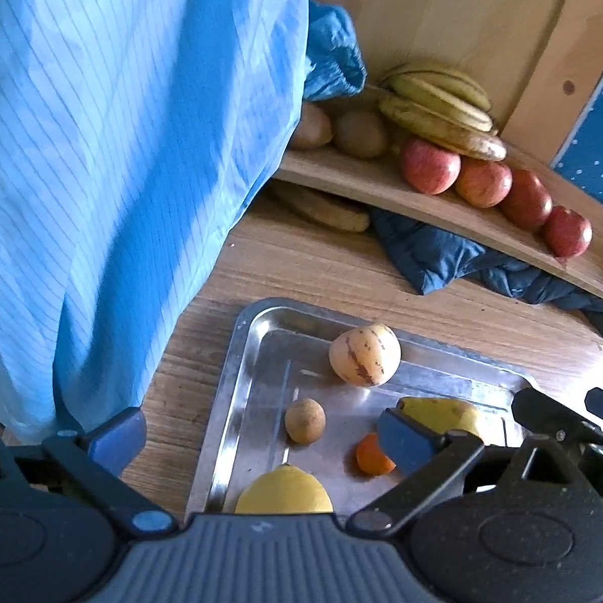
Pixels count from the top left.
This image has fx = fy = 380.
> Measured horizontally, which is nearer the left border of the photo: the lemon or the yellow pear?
The lemon.
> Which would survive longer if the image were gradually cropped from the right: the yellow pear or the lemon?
The lemon.
